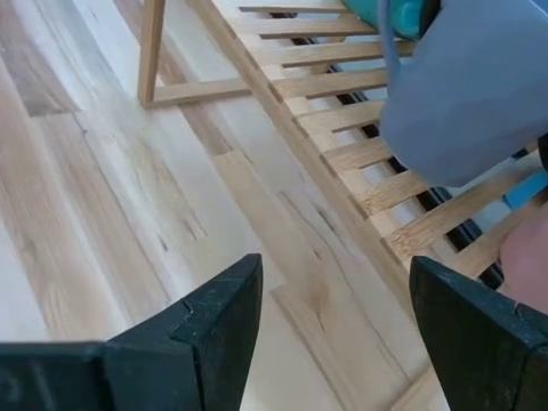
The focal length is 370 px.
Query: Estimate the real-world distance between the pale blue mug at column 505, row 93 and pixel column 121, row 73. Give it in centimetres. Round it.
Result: 39 centimeters
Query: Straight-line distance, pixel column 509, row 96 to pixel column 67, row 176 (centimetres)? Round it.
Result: 33 centimeters
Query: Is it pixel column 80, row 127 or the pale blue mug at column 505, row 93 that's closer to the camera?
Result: The pale blue mug at column 505, row 93
